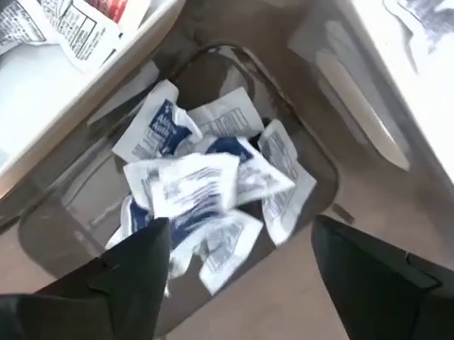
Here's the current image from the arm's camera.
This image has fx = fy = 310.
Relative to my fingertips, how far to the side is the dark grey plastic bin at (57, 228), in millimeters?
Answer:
100 millimeters to the left
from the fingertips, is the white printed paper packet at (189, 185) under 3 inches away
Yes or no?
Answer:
Yes
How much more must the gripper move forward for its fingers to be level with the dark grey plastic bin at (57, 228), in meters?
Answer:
0.060 meters
